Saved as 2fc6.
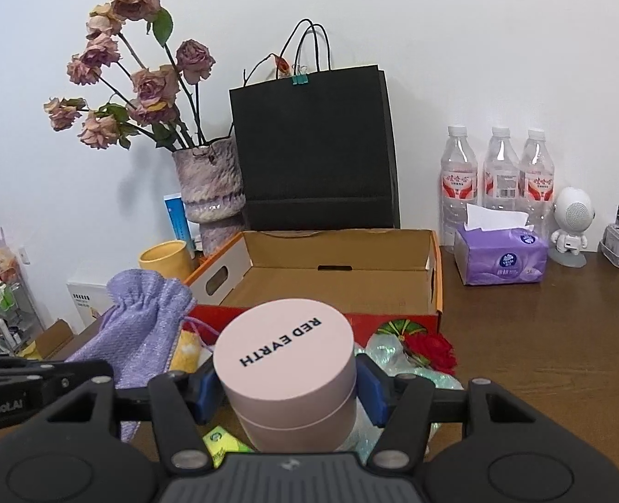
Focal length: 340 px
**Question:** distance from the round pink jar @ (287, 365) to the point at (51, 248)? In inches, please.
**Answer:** approx 56.7 inches

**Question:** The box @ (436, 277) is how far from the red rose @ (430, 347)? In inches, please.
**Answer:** I'd say 4.3 inches.

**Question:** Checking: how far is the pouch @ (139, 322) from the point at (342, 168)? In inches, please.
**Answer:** 15.5 inches or so.

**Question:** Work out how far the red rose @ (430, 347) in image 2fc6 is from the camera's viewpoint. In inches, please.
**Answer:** It's 11.2 inches away.

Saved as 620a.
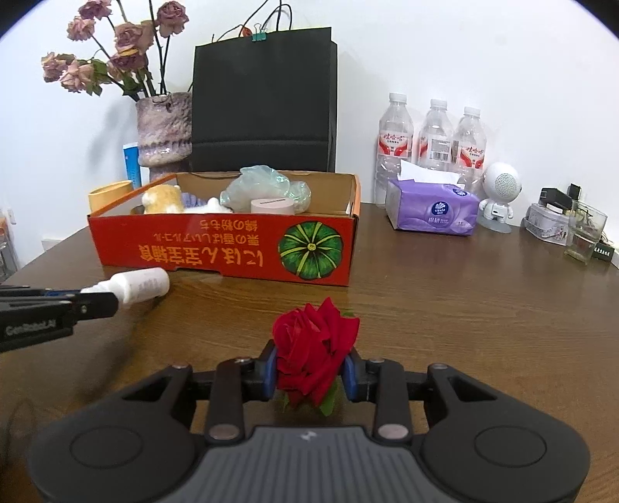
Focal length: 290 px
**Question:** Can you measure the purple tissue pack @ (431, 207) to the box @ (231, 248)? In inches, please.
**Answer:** They're about 11.7 inches apart.

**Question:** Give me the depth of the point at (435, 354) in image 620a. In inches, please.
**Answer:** 7.9 inches, roughly.

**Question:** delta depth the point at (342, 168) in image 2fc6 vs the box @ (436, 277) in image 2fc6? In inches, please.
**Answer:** Approximately 5.7 inches.

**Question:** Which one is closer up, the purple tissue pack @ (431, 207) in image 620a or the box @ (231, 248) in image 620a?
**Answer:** The box, I think.

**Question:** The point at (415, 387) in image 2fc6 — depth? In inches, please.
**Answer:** 3.5 inches, roughly.

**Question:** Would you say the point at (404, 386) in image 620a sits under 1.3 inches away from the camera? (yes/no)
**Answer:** no

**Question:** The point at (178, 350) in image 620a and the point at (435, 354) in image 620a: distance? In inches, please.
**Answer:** That's roughly 7.7 inches.

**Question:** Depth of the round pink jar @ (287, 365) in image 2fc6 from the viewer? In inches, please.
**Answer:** Roughly 4.2 inches.

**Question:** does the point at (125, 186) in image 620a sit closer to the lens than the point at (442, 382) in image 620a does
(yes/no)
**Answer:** no

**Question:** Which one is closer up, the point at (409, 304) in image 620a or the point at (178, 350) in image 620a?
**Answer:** The point at (178, 350) in image 620a.

